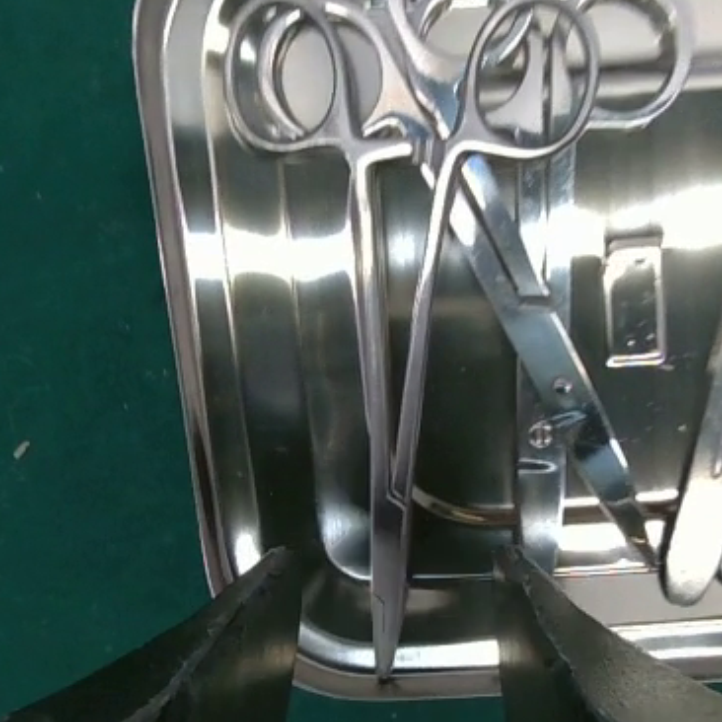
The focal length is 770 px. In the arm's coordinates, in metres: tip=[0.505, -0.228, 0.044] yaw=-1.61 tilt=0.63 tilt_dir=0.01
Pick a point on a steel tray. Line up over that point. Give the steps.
Steel tray: pixel (255, 241)
Where the gripper would land: (406, 517)
Offset right in the picture: about -0.031 m
Offset up in the picture: about 0.059 m
Picture right, in the arm's axes = (cos(yaw), sin(yaw)) = (cos(-1.61), sin(-1.61)) = (-0.039, -0.999)
Picture up, in the arm's axes = (-sin(yaw), cos(yaw)) = (0.999, -0.039)
Move = offset right * picture right + offset up * picture up = -0.031 * (-0.039, -0.999) + 0.059 * (0.999, -0.039) = (0.060, 0.029) m
New position = tip + move = (0.505, -0.228) + (0.060, 0.029) = (0.565, -0.199) m
Distance to move = sqrt(0.060^2 + 0.029^2) = 0.067 m
Lined up before the move (within 0.02 m)? 0.067 >= 0.02, so no
